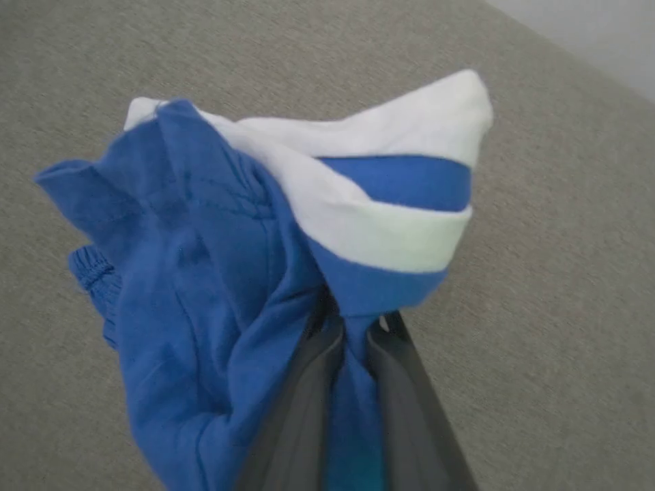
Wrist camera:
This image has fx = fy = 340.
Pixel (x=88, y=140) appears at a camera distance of eight inches.
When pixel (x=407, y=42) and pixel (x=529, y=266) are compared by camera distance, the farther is pixel (x=407, y=42).
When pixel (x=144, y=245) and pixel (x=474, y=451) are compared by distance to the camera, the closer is pixel (x=144, y=245).
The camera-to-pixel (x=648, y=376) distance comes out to seven inches.
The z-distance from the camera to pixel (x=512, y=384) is seven inches.
